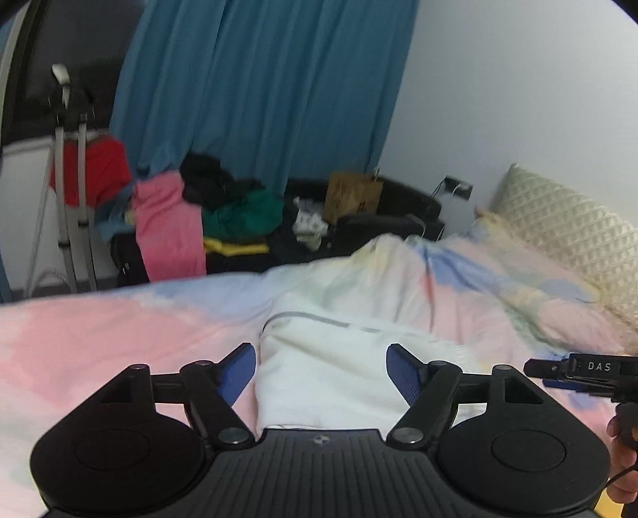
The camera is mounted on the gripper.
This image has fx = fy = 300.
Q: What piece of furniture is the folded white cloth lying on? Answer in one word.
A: Bed
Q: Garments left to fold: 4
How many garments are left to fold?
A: 4 garments
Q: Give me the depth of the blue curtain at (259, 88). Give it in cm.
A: ~130 centimetres.
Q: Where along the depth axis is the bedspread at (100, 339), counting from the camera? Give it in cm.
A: ~36 centimetres.
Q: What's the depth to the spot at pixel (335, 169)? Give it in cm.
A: ~175 centimetres.
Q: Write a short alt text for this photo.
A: A black gripper is held over a bed with a white cloth on it, with a pile of clothes by a curtain behind.
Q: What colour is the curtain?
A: The curtain is blue.
